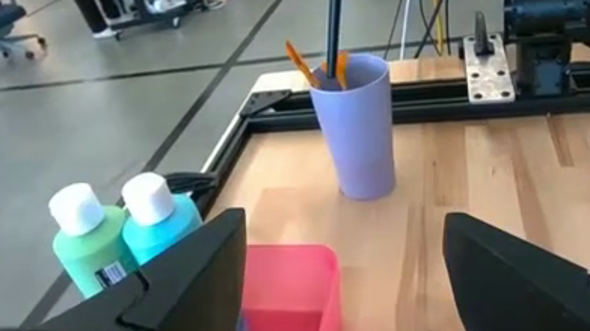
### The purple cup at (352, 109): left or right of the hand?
From what I can see, right.

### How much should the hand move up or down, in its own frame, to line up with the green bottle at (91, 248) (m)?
Move 0.112 metres down.

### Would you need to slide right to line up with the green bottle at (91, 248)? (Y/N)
N.

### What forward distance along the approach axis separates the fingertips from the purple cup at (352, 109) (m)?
About 0.323 metres.

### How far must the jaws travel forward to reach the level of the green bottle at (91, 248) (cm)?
17.1 centimetres ahead.

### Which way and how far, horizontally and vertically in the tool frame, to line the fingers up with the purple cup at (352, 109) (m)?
It's 0.034 metres right and 0.063 metres down in the gripper's frame.

